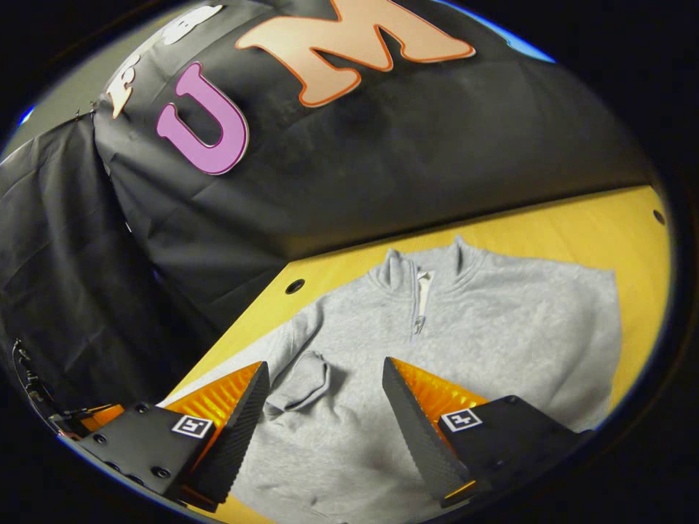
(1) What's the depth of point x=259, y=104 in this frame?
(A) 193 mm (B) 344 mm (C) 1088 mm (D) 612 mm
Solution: (B)
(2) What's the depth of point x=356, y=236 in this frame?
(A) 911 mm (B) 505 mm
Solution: (B)
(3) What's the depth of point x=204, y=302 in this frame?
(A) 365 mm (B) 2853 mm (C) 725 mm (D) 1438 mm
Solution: (C)
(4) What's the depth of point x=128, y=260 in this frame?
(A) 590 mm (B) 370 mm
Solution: (A)
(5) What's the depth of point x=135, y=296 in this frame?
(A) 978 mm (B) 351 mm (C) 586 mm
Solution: (C)
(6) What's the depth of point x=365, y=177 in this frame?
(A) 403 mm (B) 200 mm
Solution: (A)
